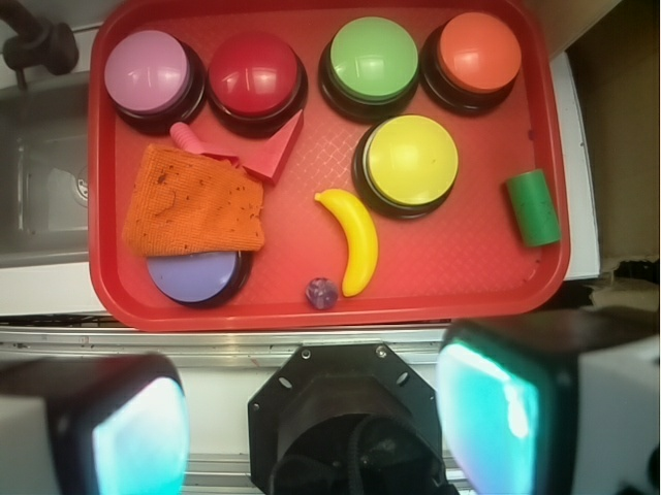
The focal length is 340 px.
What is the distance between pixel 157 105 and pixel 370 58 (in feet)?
0.569

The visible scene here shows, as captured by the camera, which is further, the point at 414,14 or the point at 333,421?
the point at 414,14

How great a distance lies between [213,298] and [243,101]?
0.157 metres

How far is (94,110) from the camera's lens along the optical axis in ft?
0.916

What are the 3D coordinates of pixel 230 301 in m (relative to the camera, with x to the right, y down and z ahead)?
(-0.070, 0.042, 0.287)

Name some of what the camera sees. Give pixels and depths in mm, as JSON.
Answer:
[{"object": "purple button", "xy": [193, 276], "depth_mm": 259}, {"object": "red tray", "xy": [537, 278], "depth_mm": 289}, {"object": "orange cloth", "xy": [197, 203], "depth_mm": 234}, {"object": "purple ball", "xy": [321, 291], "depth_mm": 268}]

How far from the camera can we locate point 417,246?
11.49 inches

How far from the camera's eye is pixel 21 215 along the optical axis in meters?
0.290

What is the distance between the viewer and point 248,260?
0.920 ft

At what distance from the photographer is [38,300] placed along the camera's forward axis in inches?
11.22

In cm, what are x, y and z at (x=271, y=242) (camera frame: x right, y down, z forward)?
(-3.6, -0.8, 29.0)

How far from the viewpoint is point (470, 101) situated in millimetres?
281

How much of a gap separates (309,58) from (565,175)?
0.249 meters

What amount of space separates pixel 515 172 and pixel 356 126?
0.149 m

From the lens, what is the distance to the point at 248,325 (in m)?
0.275

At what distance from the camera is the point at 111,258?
0.932ft

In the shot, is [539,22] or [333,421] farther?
[539,22]

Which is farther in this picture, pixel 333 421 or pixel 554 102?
pixel 554 102
